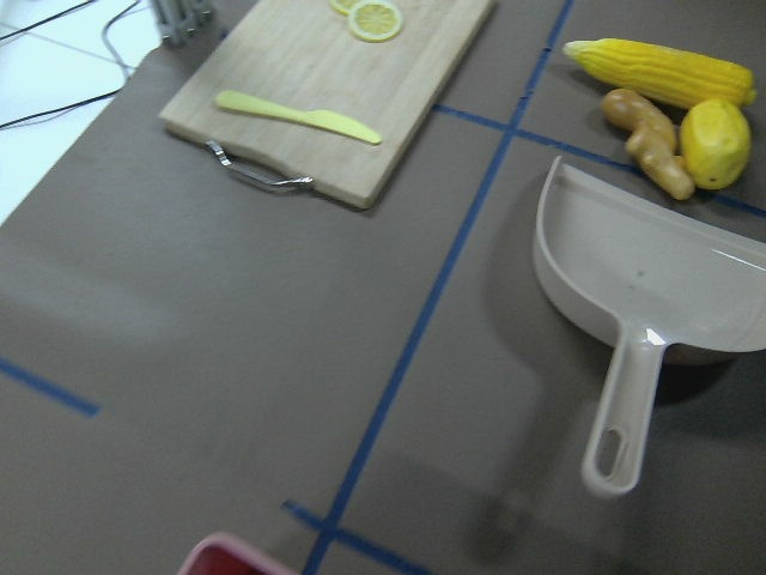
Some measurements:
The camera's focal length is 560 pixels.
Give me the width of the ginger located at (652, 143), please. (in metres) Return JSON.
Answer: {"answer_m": 0.051}
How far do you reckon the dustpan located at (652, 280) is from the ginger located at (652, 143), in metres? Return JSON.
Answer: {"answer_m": 0.137}
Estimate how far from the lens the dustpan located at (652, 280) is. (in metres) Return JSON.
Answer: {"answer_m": 0.489}
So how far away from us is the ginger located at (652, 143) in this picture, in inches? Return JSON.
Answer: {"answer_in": 20.7}
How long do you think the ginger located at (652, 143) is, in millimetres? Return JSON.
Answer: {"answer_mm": 131}
